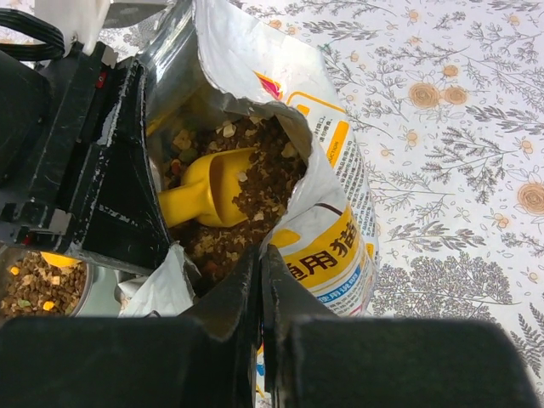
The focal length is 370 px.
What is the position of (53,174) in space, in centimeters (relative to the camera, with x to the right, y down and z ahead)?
(-8.8, -1.2, 14.5)

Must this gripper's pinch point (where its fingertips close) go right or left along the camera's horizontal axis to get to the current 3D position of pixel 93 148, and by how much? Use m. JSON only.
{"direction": "left", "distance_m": 0.073}

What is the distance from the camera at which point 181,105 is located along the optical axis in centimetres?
21.7

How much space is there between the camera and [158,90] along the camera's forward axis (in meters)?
0.207

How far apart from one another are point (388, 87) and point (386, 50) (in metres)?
0.063

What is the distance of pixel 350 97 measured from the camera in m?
0.489

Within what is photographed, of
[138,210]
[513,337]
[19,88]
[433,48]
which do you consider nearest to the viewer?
[19,88]

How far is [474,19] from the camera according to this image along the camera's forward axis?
0.530 meters

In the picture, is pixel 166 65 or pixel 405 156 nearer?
pixel 166 65

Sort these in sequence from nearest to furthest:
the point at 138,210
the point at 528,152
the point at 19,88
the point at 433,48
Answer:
the point at 19,88, the point at 138,210, the point at 528,152, the point at 433,48

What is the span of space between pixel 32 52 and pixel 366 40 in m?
0.464

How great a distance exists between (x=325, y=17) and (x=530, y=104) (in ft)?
0.982

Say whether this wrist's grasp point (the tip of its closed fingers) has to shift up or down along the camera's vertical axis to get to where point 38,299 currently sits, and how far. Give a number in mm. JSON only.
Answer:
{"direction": "down", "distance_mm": 77}

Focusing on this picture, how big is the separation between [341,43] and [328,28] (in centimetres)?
3.3

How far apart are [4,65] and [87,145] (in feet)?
0.135

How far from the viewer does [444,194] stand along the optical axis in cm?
43.9

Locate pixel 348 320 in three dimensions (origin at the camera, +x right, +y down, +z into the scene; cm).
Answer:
(0.7, 1.1, 3.4)

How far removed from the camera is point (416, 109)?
0.481m

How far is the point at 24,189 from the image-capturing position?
143 millimetres

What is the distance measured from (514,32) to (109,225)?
23.55 inches

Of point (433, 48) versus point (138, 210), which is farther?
point (433, 48)

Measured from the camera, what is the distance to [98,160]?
0.158 metres

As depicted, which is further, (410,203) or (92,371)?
(410,203)

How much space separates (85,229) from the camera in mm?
156

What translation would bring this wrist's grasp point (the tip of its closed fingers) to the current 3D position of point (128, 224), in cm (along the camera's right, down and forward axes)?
(-6.7, -1.0, 3.3)

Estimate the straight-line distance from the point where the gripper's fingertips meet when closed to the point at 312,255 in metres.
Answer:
0.023

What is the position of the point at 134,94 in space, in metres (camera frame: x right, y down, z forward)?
(-0.066, -0.052, 0.174)
